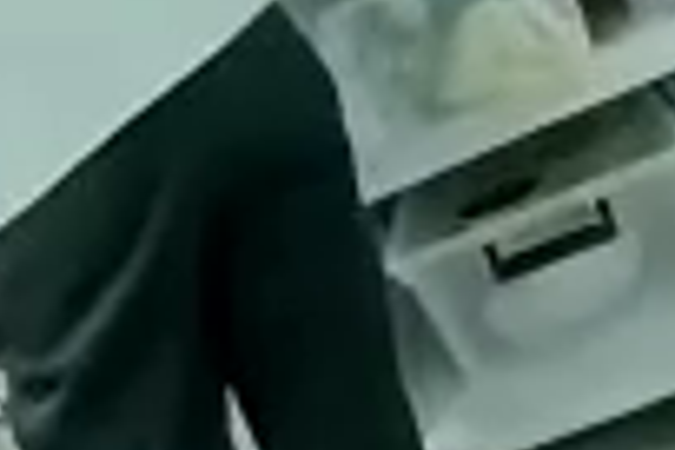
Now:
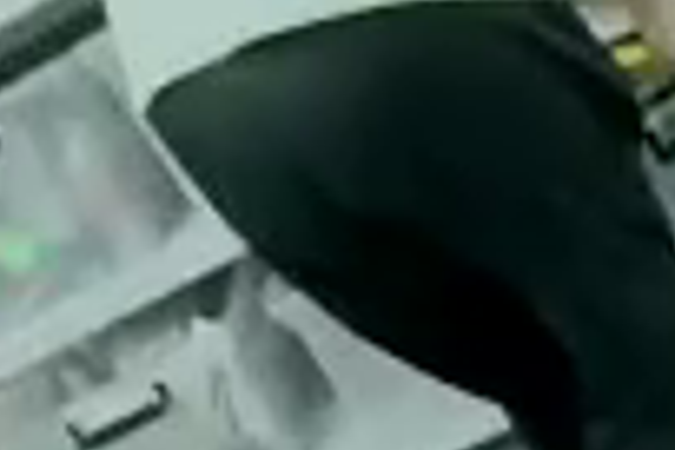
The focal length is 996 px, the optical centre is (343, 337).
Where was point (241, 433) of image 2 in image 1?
hidden
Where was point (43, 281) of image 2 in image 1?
hidden
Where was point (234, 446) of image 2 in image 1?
hidden
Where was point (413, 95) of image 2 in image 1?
moved
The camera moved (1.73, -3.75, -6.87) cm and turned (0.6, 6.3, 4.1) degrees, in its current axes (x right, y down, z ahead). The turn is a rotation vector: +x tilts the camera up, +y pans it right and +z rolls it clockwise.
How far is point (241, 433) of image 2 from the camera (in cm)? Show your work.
Same point in image 1: hidden, so can't triangulate
Depth ≈ 143.8 cm
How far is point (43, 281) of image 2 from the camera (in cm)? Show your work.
Same point in image 1: hidden, so can't triangulate
Depth ≈ 136.7 cm
